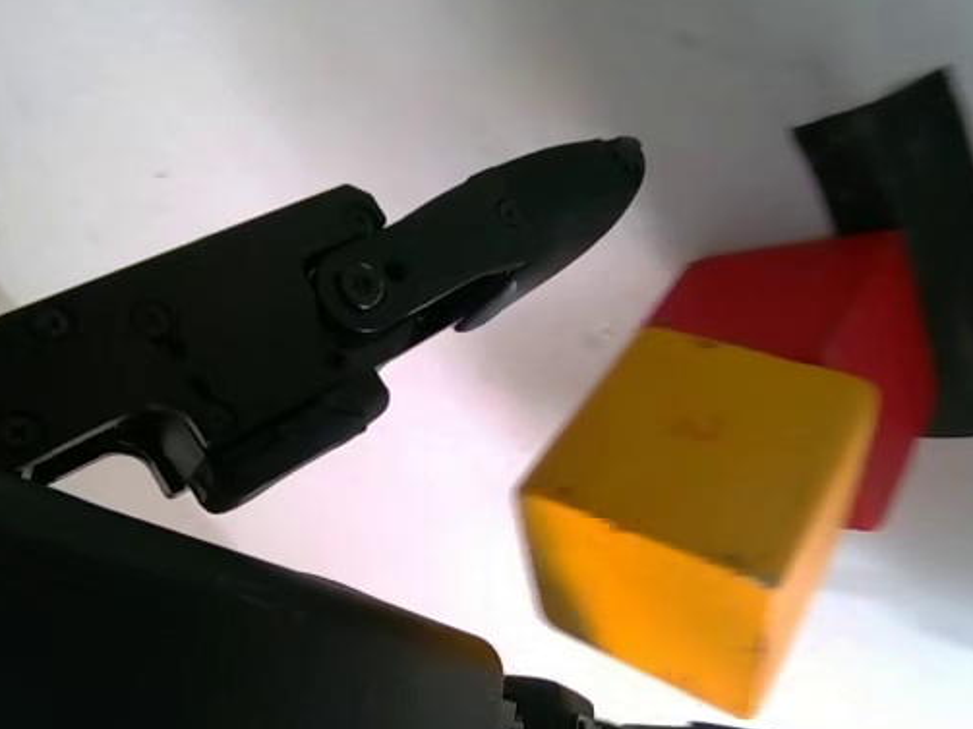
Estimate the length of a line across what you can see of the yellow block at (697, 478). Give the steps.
Actual size ≈ 6.5 cm
Opposite edges: (613, 654), (758, 352)
Size in the image = sqrt((758 - 613)^2 + (654 - 352)^2) = 335 px
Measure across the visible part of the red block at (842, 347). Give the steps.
Actual size ≈ 5.7 cm
Opposite edges: (747, 251), (924, 430)
Size in the image = sqrt((924 - 747)^2 + (430 - 251)^2) = 252 px
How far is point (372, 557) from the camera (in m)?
0.474
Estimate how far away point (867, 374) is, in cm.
14.7
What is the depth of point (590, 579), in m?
0.143
